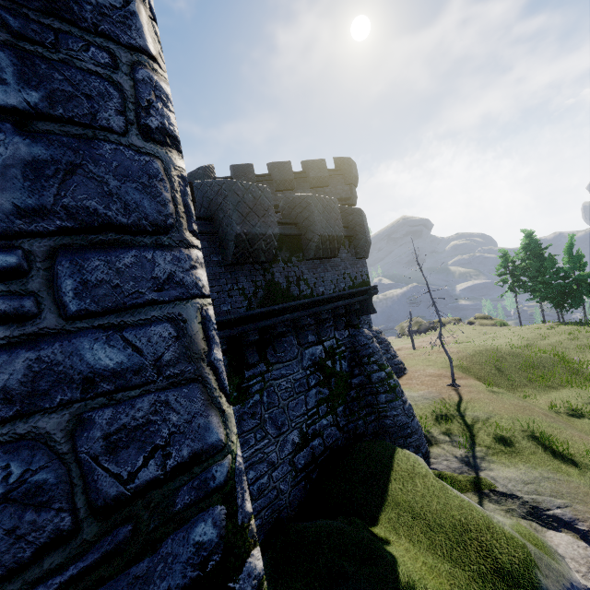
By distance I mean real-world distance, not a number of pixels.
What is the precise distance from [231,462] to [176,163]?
5.19 ft

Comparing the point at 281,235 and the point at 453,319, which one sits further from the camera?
the point at 453,319

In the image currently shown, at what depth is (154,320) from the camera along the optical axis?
52.3 inches

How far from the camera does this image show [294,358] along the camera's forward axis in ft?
29.7

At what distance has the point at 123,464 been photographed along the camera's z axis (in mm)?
1168

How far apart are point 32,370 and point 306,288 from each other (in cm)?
823

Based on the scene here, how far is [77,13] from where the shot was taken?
1.28m

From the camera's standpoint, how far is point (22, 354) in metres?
1.01

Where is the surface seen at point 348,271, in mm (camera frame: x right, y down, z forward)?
(2000, -872, 10938)

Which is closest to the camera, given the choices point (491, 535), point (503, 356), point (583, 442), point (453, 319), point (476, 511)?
point (491, 535)

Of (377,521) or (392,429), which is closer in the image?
(377,521)

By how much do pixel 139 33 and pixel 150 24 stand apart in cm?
16

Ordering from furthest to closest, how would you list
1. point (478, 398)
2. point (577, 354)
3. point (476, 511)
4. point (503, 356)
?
point (577, 354)
point (503, 356)
point (478, 398)
point (476, 511)

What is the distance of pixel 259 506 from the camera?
7469mm

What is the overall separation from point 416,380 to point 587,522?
10.6 meters

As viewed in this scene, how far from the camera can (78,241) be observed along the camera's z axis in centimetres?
117

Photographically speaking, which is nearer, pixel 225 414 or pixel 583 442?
pixel 225 414

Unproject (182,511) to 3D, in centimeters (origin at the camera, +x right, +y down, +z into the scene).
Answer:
(-50, 95, 130)

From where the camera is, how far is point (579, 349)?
2441 centimetres

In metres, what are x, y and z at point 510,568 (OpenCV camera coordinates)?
(4.27, 5.43, 5.86)

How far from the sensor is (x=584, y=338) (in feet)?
86.4

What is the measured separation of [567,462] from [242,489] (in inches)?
514

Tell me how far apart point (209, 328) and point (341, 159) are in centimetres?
2219
